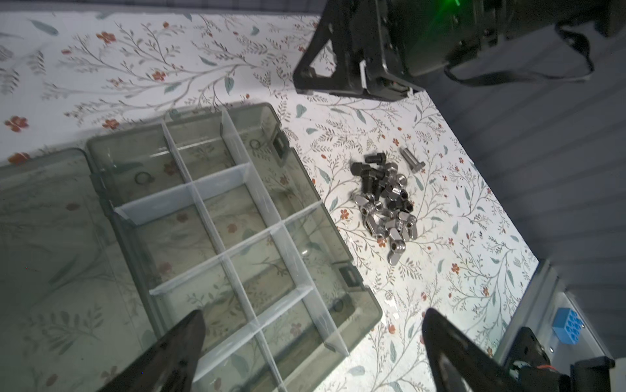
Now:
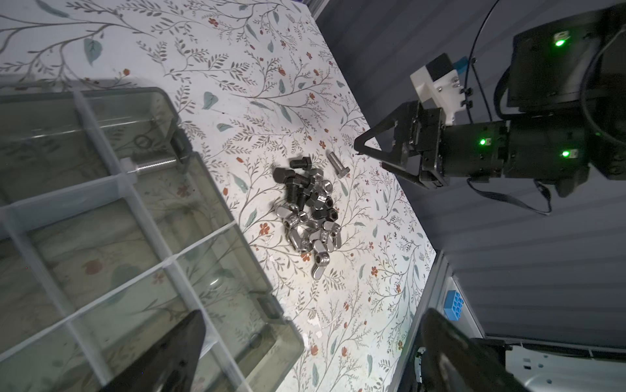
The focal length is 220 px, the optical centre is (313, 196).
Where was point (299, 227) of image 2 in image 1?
[375, 216]
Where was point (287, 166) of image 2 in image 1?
[362, 161]
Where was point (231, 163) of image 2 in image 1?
[317, 159]
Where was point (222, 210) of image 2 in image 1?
[312, 194]
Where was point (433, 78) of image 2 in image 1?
moved
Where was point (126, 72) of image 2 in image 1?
[247, 96]
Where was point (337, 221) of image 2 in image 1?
[413, 213]
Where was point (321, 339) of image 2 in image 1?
[399, 321]
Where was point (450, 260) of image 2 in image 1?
[560, 272]
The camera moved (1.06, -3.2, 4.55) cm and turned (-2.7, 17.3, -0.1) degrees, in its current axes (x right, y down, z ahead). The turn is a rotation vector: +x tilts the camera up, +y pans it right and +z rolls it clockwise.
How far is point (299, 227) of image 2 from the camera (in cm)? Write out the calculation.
Same point in image 1: (375, 216)
Lens distortion: small
Without the rotation = (375, 216) rotated by (2.7, -17.3, 0.1) degrees = (307, 205)
Disparity in y = 205 - 227 = -22 px
Pixels from centre = 205 - 196 = 9 px
Depth = (focal length * move down - pixels from centre * move ahead) / disparity = (220 * (-3.2) - 9 * 4.55) / (-22) = (-704 - 40.95) / (-22) = -744.95 / (-22) = 33.9 cm
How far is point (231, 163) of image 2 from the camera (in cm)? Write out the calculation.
Same point in image 1: (317, 159)
Lens distortion: small
Without the rotation = (317, 159) rotated by (2.7, -17.3, 0.1) degrees = (249, 146)
Disparity in x = 249 - 231 = 18 px
Pixels from centre = 249 - 313 = -64 px
Depth = (focal length * move right - pixels from centre * move ahead) / disparity = (220 * 1.06 - (-64) * 4.55) / 18 = (233.2 - (-291.2)) / 18 = 524.4 / 18 = 29.1 cm
